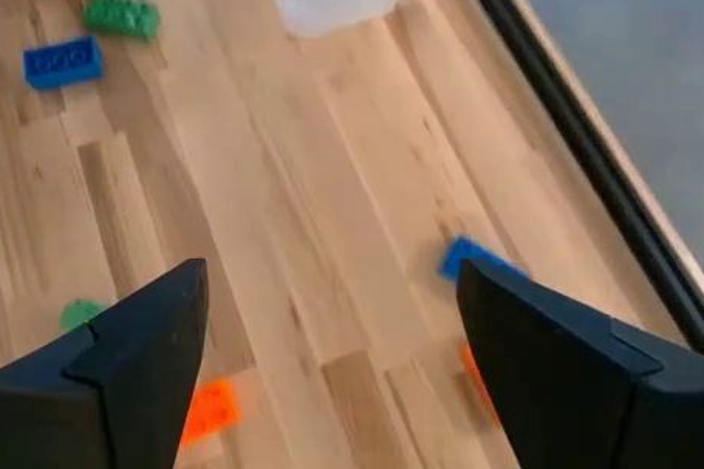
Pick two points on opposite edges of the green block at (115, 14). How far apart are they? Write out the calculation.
True size ≈ 7.2 cm
Edge pixels: (84, 8), (158, 23)
Size in the image = √((158 - 84)² + (23 - 8)²) = 76 px
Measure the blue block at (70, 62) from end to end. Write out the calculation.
True size ≈ 7.1 cm
Edge pixels: (25, 73), (101, 55)
Size in the image = √((101 - 25)² + (73 - 55)²) = 78 px
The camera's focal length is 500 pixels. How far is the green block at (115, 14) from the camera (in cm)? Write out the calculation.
Depth = focal length · true size / size in the image = 500 · 7.2 / 76 = 47.4 cm
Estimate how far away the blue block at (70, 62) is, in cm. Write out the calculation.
Depth = focal length · true size / size in the image = 500 · 7.1 / 78 = 45.5 cm
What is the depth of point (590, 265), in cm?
41.7
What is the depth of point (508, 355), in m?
0.085
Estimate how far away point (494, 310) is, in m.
0.089
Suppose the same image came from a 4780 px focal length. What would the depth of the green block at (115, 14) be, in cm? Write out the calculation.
Depth = focal length · true size / size in the image = 4780 · 7.2 / 76 = 452.8 cm
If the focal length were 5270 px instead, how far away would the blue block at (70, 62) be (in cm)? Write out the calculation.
Depth = focal length · true size / size in the image = 5270 · 7.1 / 78 = 479.7 cm
